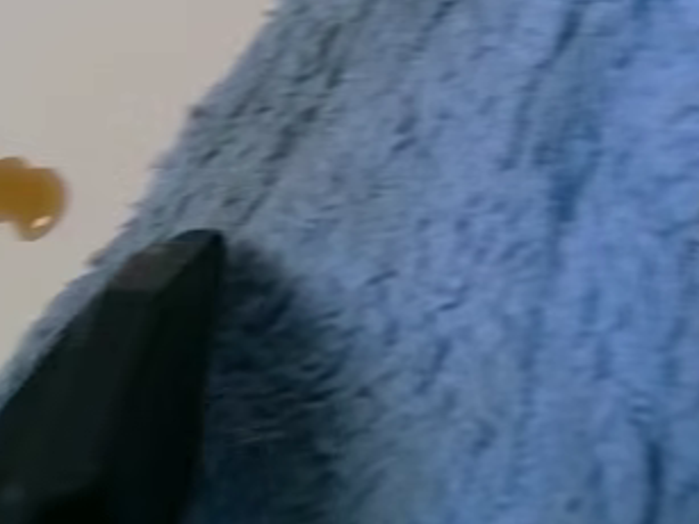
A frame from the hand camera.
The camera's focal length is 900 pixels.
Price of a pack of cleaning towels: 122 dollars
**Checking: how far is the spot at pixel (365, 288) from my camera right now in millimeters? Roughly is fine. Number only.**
114

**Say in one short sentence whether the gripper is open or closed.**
It isn't clear whether the gripper is open or closed, as only one dark finger can be seen.

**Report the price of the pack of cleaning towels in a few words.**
122 dollars

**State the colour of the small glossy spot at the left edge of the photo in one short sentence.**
The spot is amber.

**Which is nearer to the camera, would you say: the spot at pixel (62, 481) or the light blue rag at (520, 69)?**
spot at pixel (62, 481)

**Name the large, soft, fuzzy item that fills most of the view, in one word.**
Cloth

